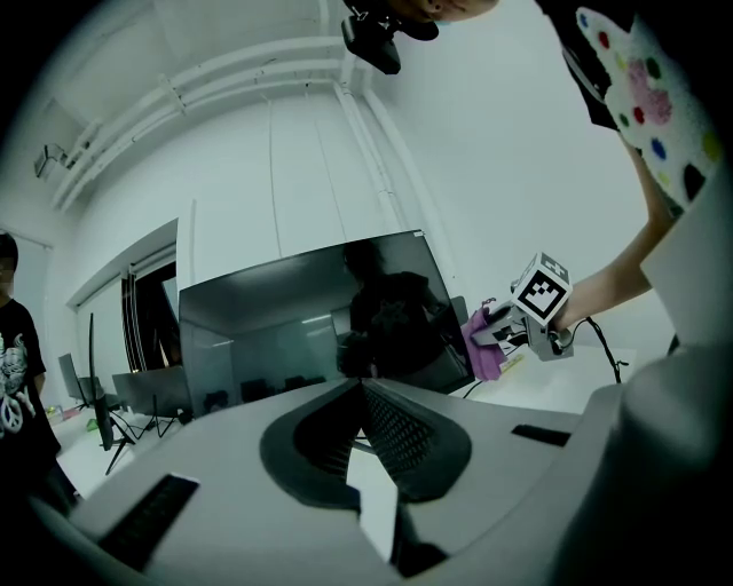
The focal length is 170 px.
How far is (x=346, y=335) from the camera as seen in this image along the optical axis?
328 millimetres

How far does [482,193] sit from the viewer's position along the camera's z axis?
67.9 centimetres

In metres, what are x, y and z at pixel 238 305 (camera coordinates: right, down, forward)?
(-0.265, 0.028, 0.321)

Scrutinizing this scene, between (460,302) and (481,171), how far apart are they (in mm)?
660

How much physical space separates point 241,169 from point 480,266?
141.1 centimetres

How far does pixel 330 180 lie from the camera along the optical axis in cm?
81.8

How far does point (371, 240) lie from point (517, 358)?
2.110 feet

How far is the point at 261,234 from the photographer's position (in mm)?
733

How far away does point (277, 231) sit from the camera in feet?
2.448

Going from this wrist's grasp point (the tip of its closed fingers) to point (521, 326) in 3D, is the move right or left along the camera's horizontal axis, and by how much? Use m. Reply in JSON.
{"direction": "right", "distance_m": 0.241}

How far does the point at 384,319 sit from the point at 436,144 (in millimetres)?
1115

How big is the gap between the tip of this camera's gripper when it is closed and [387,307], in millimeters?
242

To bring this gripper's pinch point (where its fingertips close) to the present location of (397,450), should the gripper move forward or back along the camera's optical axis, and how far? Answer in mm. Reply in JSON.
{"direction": "back", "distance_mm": 39}

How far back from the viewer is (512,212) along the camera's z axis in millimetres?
581

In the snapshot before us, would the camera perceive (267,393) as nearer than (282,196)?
Yes

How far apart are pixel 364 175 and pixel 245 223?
2.213 ft

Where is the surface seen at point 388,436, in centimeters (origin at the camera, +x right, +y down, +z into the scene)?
(1.4, 8.0, 7.9)

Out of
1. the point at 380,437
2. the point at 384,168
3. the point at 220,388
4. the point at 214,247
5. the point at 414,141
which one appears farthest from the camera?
the point at 414,141

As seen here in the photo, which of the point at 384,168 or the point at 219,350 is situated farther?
the point at 384,168

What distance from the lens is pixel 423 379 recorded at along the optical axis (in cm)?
31.2

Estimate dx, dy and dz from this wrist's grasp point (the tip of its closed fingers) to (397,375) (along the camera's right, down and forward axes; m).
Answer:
(0.059, 0.110, 0.203)

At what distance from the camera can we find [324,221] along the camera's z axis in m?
0.787

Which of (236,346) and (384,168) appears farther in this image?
(384,168)

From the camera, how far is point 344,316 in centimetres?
33.7

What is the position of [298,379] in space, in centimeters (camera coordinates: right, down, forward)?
(-12.4, 16.8, 29.9)

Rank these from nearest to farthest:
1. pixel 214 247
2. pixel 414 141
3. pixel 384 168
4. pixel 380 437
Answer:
pixel 380 437 → pixel 214 247 → pixel 384 168 → pixel 414 141

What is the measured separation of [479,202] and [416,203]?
0.324 m
